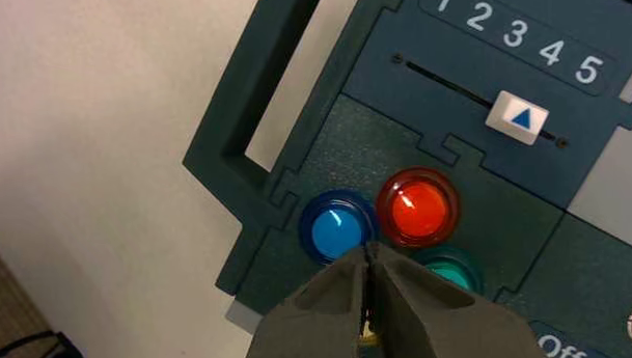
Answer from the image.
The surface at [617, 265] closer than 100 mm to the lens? No.
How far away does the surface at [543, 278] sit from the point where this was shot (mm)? 169 mm.
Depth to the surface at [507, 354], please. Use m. 0.070 m.
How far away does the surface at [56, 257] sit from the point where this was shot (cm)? 31.3 cm.
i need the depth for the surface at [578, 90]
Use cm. 16.2 cm.
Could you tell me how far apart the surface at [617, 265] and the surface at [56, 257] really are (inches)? 13.1 in.
